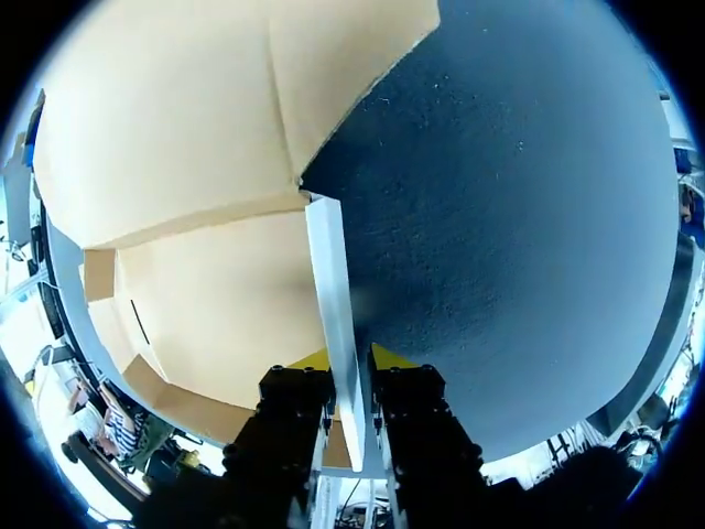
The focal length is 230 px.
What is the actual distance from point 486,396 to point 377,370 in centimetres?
10.4

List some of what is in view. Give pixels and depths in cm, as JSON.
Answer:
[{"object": "box", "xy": [209, 321], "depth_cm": 11.7}]

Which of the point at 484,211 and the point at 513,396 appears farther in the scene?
the point at 513,396

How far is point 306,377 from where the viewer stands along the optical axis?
7.6 cm

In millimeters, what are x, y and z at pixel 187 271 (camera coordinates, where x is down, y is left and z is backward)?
(4, 97, -109)

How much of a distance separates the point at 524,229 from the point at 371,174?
0.254 ft

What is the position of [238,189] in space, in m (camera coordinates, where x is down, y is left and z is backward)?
(-0.033, 0.051, -0.088)

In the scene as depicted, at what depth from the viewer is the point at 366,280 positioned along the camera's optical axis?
104 millimetres

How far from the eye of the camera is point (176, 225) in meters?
0.099

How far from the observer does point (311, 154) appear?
89mm

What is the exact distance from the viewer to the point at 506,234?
91 millimetres

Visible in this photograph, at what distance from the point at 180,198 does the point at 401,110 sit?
114mm

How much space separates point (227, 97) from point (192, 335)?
0.467ft

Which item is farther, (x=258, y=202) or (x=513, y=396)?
(x=513, y=396)

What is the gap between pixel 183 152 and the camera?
0.083 metres

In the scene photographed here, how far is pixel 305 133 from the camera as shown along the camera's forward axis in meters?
0.083

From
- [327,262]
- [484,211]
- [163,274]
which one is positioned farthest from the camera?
[163,274]

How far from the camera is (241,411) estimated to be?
0.132 metres
